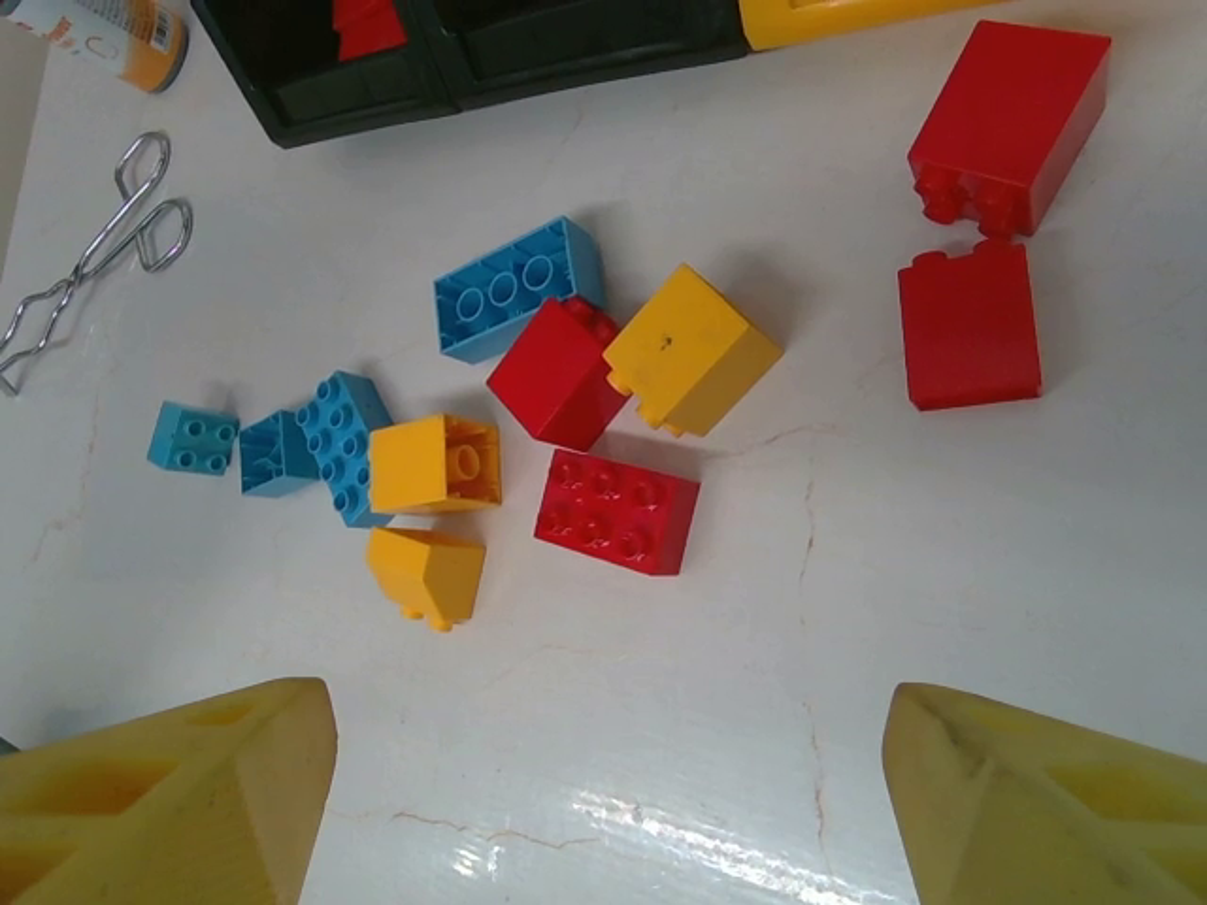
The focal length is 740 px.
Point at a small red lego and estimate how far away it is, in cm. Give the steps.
Pixel: (617, 513)
Edge pixels: (543, 496), (688, 532)
Size in pixels = √((688 − 543)² + (532 − 496)²) = 149 px
Real size ≈ 5.0 cm
Depth = focal length × real size / size in pixels = 740 × 5.0 / 149 = 24.8 cm
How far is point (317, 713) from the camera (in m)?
0.090
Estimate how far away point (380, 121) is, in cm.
31.8
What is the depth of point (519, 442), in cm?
28.7
